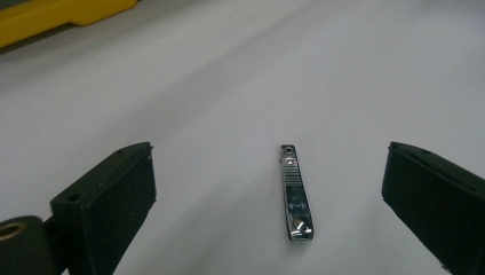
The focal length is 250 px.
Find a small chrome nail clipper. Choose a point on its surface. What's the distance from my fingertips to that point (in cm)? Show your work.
Where the fingertips would meet: pixel (263, 154), depth ≈ 11.4 cm
Small chrome nail clipper: pixel (296, 195), depth ≈ 13.6 cm
Forward = object depth - fingertip depth = 13.6 - 11.4 = 2.2 cm
Right of the fingertips ≈ 2.0 cm
Down from the fingertips ≈ 2.4 cm
Total distance = sqrt(forward^2 + right^2 + down^2) = sqrt(2.2^2 + 2.0^2 + 2.4^2) = 3.8 cm
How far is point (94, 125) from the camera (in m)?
0.163
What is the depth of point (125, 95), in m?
0.178
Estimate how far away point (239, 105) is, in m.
0.180
